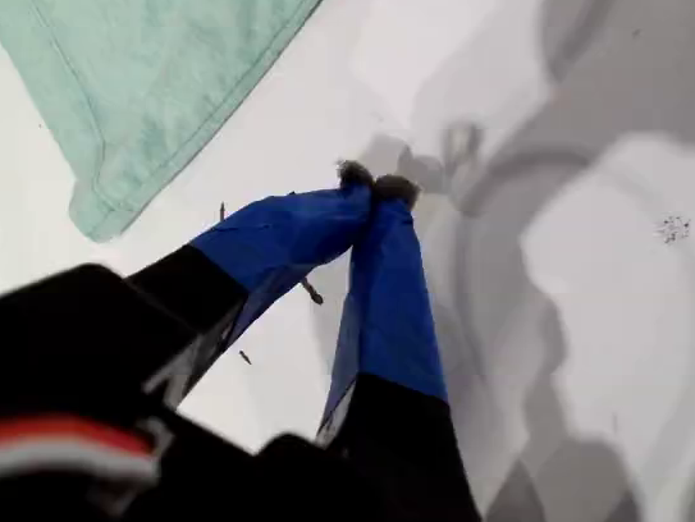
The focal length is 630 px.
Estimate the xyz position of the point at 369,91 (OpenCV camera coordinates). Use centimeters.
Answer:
(0.7, -5.8, 21.2)

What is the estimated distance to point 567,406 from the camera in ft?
0.626

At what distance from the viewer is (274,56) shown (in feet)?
0.749

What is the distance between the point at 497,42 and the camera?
7.42 inches

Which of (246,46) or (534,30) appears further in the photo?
(246,46)

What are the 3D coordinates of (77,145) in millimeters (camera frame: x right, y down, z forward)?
(-121, -52, 285)

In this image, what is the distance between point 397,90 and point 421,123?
1.4 centimetres

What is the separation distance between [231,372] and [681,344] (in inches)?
6.55

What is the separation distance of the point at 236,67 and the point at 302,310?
0.095 metres

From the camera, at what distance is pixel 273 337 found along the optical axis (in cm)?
24.7

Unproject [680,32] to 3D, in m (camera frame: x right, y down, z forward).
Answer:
(0.088, -0.060, 0.164)

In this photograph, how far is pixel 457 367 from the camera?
0.207 meters

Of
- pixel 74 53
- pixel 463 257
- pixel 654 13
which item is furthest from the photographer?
pixel 74 53

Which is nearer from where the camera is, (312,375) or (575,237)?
(575,237)

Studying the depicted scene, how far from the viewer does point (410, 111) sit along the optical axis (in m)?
0.206

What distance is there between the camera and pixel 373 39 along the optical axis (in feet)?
0.686

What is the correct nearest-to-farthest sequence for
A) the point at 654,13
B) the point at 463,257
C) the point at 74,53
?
1. the point at 654,13
2. the point at 463,257
3. the point at 74,53

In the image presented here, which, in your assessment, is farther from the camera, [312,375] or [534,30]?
[312,375]

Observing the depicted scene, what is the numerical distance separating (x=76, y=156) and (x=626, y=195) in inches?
9.07

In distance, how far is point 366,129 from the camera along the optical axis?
21.4 centimetres

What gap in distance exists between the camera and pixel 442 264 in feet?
0.676

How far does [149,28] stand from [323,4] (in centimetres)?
7.9

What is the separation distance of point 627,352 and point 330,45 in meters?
0.138
